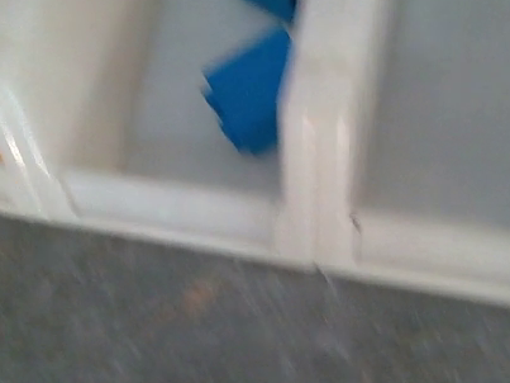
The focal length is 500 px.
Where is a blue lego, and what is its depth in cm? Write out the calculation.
Position in the image: (244, 86)
Edges: (235, 147), (250, 46)
Size in the image = √((250 − 235)² + (147 − 46)²) = 102 px
Actual size ≈ 4.2 cm
Depth = focal length × actual size / size in the image = 500 × 4.2 / 102 = 20.6 cm
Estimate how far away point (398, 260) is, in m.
0.176
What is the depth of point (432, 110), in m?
0.215
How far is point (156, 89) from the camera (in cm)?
24.9
